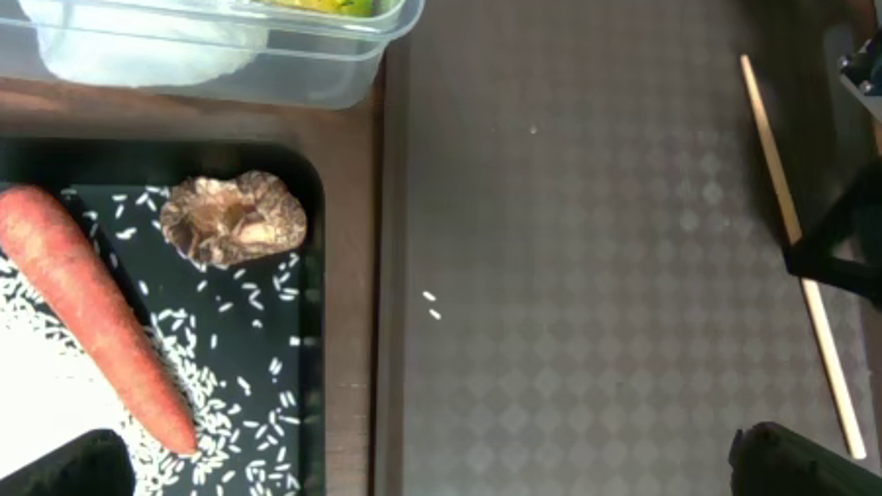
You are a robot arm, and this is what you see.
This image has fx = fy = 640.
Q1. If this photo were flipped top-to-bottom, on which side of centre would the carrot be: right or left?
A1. left

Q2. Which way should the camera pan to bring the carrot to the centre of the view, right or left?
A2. left

